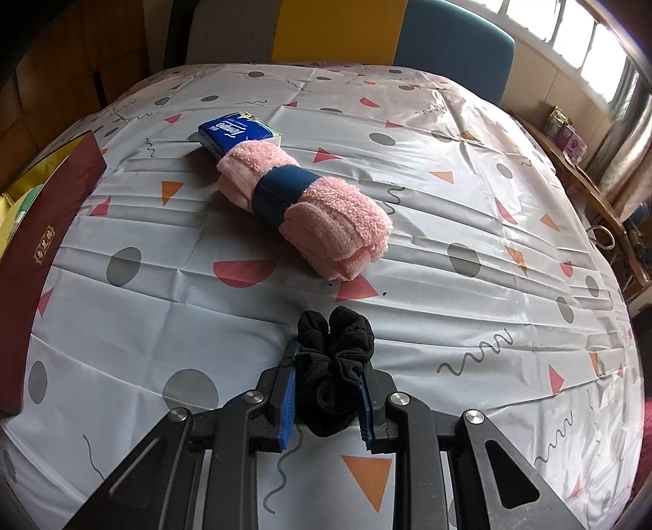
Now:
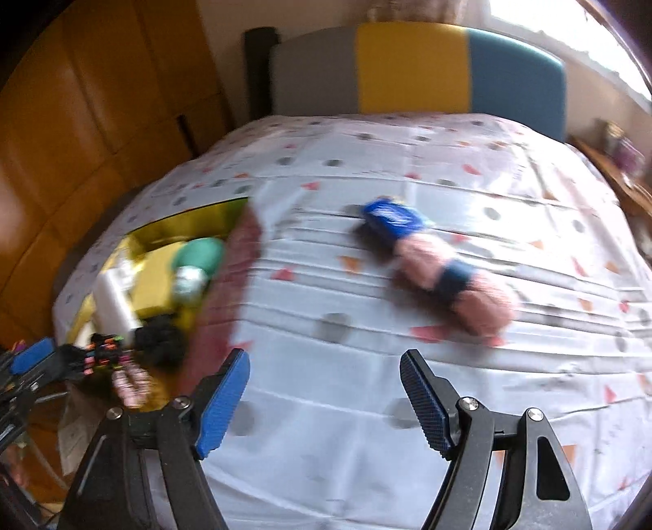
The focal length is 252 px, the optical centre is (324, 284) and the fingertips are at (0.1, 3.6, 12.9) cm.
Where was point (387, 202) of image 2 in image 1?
[234, 117]
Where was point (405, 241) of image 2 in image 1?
[230, 150]
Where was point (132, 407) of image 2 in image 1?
out of view
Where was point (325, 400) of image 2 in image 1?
[100, 364]
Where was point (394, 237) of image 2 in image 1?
[224, 151]
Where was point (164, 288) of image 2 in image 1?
[7, 235]
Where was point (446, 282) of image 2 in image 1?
[270, 193]
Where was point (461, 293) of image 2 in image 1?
[291, 208]
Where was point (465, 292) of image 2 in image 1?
[296, 205]
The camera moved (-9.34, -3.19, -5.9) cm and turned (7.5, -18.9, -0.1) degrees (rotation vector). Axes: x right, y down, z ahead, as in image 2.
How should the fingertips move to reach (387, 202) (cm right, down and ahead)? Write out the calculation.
Same point in image 1: (234, 117)
Lens distortion: too large to triangulate
Depth ~ 28.2 cm
Right of the camera ~ 7.6 cm
Down from the camera ~ -9.9 cm
Offset = (right, down, depth) - fingertips = (7.6, -9.9, 28.2) - (0.1, 3.6, 12.9) = (7.5, -13.5, 15.3) cm
Between the fingers? no
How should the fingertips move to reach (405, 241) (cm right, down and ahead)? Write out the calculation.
Same point in image 1: (230, 150)
Lens distortion: too large to triangulate
Depth ~ 23.8 cm
Right of the camera ~ 8.1 cm
Down from the camera ~ -4.3 cm
Offset = (right, down, depth) - fingertips = (8.1, -4.3, 23.8) - (0.1, 3.6, 12.9) = (8.0, -7.9, 10.9) cm
Between the fingers? no
